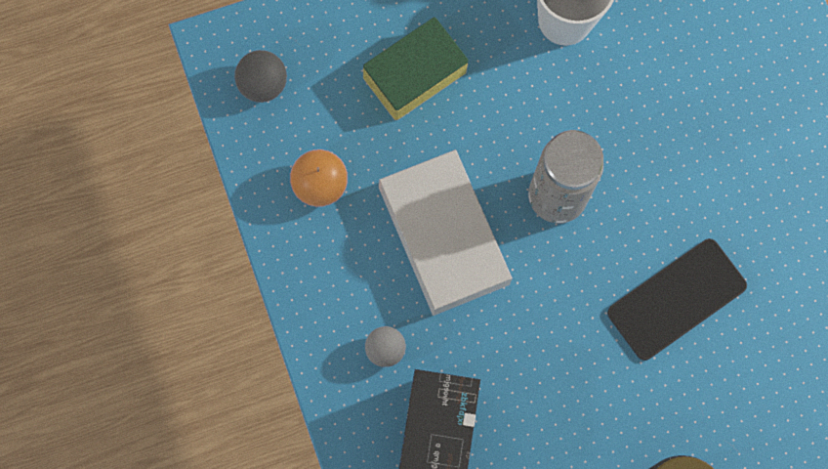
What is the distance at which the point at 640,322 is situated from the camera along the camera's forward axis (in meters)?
1.823

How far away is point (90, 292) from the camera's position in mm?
2770

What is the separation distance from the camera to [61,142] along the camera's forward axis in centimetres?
282.9

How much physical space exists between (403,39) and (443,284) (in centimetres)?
27.5

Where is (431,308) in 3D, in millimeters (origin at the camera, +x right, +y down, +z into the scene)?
(18, 79, 1816)

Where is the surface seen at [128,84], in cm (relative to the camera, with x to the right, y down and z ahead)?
(-48.0, -25.2, 285.7)

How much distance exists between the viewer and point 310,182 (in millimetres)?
1801

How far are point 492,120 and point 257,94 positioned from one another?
0.856ft

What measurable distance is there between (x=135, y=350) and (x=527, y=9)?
1.109 m

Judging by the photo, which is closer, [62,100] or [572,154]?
[572,154]

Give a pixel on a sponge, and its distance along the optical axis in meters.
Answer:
(415,68), 1.849 meters

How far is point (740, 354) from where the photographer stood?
1827 mm

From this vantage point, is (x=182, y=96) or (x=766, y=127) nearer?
(x=766, y=127)

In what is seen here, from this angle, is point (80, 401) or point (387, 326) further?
point (80, 401)

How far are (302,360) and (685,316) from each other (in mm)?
414

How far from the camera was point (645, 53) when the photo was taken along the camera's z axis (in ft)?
6.250

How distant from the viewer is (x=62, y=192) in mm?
2808

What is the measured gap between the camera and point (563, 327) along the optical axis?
1.827 m
